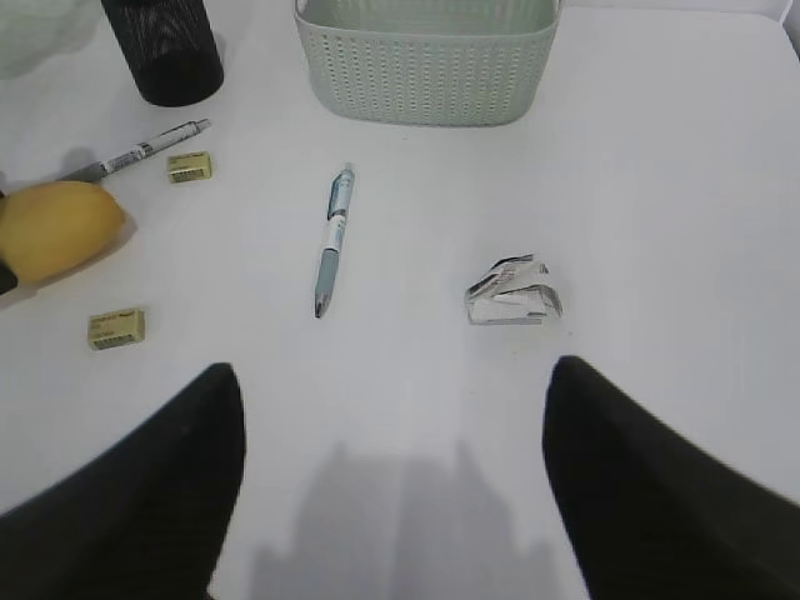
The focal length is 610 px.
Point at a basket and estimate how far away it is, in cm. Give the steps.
Pixel: (456, 63)
Opposite edges: (309, 63), (545, 63)
Span in the image = 545 − 309 = 236 px
Actual span ≈ 18.4 cm
Distance = focal length × actual span ÷ span in the image = 610 × 18.4 ÷ 236 = 47.6 cm
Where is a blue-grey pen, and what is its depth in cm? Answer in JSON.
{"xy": [343, 184], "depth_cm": 46.5}
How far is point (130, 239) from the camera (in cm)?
44.7
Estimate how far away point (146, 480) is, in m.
0.079
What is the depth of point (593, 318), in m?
0.394
